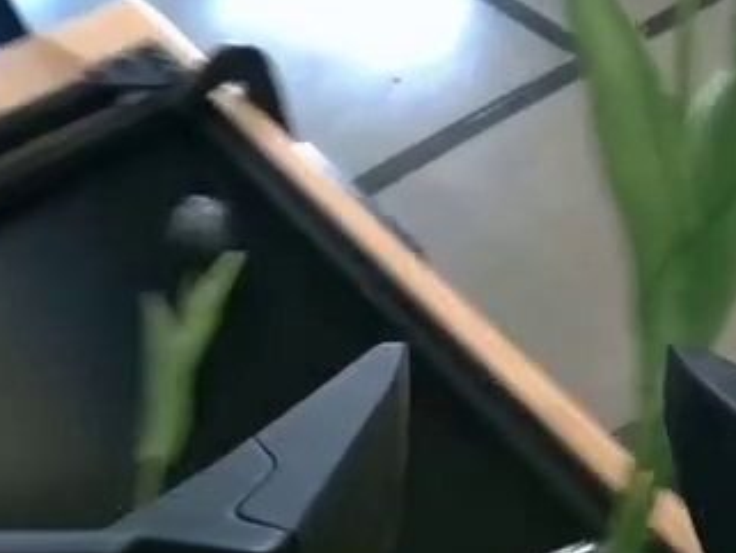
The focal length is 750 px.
### Note to self: check how much farther the surface at 143,421 is from the camera than the surface at 267,533. No need to be exact. Reply in plain English.
About 34 cm.

### what depth is the surface at 459,180 at
No need to be exact. Reply in plain English.
I'd estimate 165 cm.

### Find out if the surface at 601,285 is farther than 80 cm from the camera
yes

### Estimate depth: the surface at 124,446. No need to be exact. Reply in plain English.
Close to 39 cm.

### Work out how far the surface at 33,74 is from the camera's viewpoint. No need to be exact. Reply in plain English.
Estimated at 61 cm.

